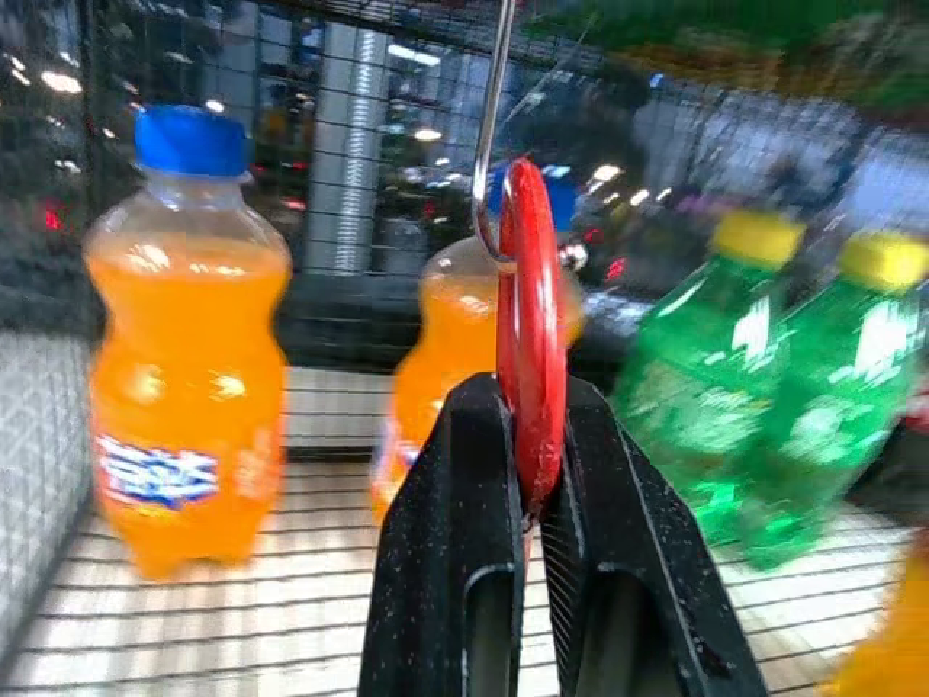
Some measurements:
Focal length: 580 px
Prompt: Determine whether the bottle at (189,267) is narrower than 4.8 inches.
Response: yes

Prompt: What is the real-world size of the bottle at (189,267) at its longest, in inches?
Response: around 6 inches

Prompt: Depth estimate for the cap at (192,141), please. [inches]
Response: around 7 inches

